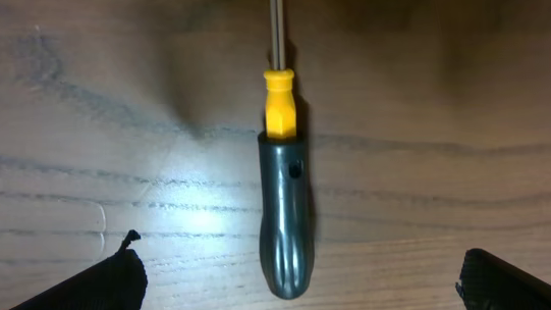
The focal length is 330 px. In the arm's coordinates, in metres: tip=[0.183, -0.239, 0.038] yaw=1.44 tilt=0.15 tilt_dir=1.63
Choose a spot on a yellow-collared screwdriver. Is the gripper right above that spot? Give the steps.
Yellow-collared screwdriver: pixel (285, 234)
Going straight down, the gripper lands at: (286, 211)
Offset right in the image ≈ 0.000 m
Offset up in the image ≈ -0.010 m
Image right, in the arm's axes = (cos(yaw), sin(yaw)) = (cos(1.44), sin(1.44)) = (0.130, 0.991)
Image up, in the arm's axes = (-sin(yaw), cos(yaw)) = (-0.991, 0.130)
Move = offset right × image right + offset up × image up = 0.000 × (0.130, 0.991) + (-0.010) × (-0.991, 0.130) = (0.010, -0.001) m
Goal = tip + move = (0.183, -0.239) + (0.010, -0.001) = (0.193, -0.240) m
Length of the move = √(0.010² + (-0.001)²) = 0.010 m
Lined up (within 0.02 m)? 0.010 < 0.02, so yes
